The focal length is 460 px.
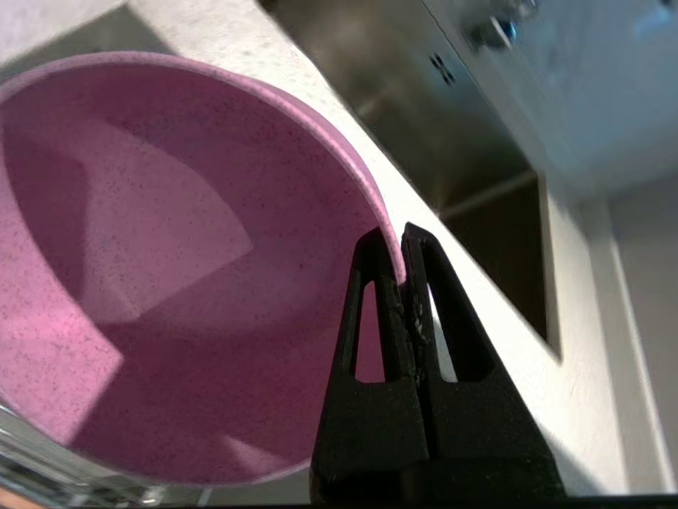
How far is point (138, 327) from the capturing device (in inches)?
7.02

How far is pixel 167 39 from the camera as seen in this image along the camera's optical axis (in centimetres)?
28.9

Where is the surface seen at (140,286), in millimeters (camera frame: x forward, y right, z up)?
(178, -75, -12)

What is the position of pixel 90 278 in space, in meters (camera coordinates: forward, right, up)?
(0.169, -0.089, -0.009)

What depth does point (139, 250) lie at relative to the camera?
0.174 metres

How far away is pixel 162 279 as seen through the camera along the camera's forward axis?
0.591 feet

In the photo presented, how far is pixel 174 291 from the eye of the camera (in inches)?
7.18

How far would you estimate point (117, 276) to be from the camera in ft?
0.569

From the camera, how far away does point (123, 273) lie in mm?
174

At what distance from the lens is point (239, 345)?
185 millimetres

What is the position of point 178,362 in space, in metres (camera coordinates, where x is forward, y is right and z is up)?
(0.179, -0.061, -0.041)

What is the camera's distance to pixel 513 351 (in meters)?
0.414
